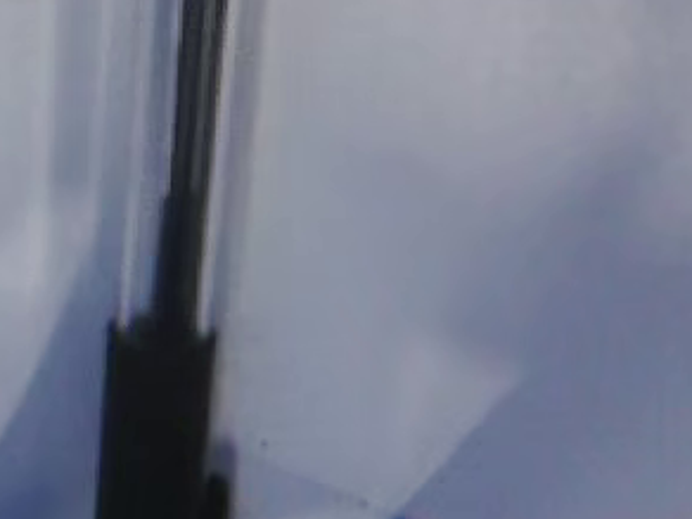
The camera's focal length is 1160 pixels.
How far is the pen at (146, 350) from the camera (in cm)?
10.6
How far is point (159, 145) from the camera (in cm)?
10.3
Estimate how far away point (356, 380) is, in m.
0.112
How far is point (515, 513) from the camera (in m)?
0.115
